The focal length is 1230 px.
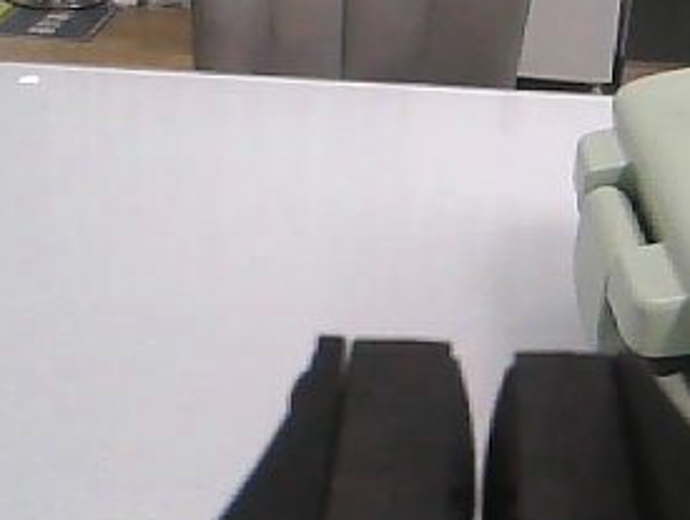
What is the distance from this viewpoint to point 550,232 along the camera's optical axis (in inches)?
26.63

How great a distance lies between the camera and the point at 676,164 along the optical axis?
0.490 metres

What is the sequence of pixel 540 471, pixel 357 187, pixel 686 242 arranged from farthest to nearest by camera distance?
1. pixel 357 187
2. pixel 686 242
3. pixel 540 471

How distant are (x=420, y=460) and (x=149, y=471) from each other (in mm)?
382

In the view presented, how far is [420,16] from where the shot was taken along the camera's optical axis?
174.4 centimetres

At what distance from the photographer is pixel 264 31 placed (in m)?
1.684

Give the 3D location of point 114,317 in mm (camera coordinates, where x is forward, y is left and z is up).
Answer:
(568, 101, -24)

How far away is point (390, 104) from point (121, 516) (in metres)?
0.483

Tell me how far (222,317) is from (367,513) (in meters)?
0.486

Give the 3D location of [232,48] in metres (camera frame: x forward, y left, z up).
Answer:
(1.644, 0.150, 0.279)

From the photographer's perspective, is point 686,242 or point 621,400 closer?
point 621,400

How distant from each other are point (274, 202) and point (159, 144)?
111 millimetres

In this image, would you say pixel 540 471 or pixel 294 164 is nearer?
pixel 540 471

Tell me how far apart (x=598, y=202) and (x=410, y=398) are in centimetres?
42.8

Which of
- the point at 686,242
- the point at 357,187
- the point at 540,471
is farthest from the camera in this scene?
the point at 357,187

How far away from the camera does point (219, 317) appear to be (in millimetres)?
572

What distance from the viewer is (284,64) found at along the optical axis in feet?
5.658

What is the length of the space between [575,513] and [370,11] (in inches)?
66.89

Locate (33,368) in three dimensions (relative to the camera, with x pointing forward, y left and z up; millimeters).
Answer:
(528, 125, -42)

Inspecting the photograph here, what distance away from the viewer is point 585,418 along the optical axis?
10.4 cm

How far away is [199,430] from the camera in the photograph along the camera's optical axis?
49.0 centimetres

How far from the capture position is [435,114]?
0.857m
